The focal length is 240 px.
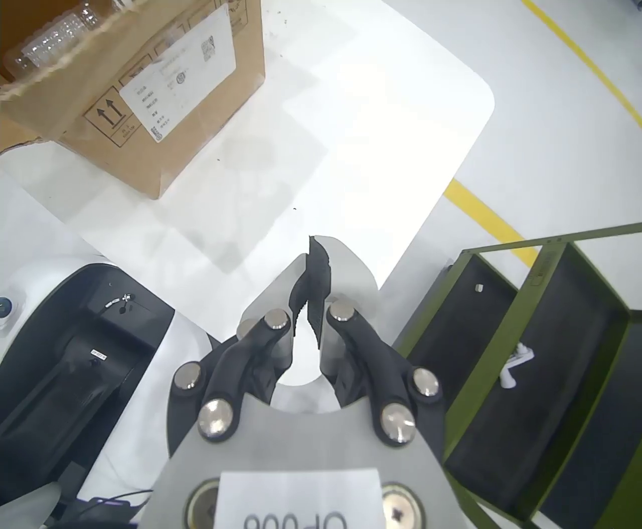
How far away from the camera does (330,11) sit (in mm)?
375

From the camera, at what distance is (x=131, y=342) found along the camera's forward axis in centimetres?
61.9

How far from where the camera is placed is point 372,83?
37.3 centimetres

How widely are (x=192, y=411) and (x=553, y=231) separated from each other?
5.748 feet

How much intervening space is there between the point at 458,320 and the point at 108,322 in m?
1.161

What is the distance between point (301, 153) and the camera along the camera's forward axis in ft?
1.142

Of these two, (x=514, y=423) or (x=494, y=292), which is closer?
(x=514, y=423)

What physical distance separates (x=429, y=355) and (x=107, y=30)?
1083mm

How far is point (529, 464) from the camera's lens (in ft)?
1.803

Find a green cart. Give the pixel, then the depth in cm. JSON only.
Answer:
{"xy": [551, 350], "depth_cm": 59.7}

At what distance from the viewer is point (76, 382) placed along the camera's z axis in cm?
55.8

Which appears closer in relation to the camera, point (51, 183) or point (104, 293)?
point (51, 183)

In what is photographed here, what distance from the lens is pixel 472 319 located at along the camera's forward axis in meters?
0.929

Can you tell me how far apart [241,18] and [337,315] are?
309 mm

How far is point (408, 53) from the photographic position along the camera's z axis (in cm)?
38.7

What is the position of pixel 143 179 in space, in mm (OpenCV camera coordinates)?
(-191, -86, 268)

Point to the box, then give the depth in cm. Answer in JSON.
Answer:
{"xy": [150, 99], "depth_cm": 20.8}

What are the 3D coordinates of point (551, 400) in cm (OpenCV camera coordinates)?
(65.8, 39.9, 58.2)

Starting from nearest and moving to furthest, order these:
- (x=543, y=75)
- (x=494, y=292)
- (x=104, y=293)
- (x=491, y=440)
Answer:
(x=491, y=440), (x=104, y=293), (x=494, y=292), (x=543, y=75)
